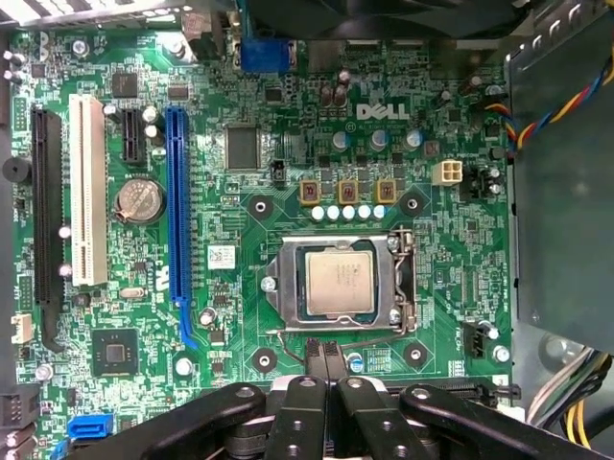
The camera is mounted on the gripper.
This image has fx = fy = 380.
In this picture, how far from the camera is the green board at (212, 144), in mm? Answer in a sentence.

From the viewpoint of this photo, the green board at (212, 144) is 186 millimeters away.

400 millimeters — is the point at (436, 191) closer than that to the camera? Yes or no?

Yes

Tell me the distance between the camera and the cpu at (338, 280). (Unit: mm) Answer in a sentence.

The cpu at (338, 280) has a depth from the camera of 182 millimeters.

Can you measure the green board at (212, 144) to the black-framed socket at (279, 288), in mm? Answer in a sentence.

The 3D distance between the green board at (212, 144) and the black-framed socket at (279, 288) comes to 78 millimeters.

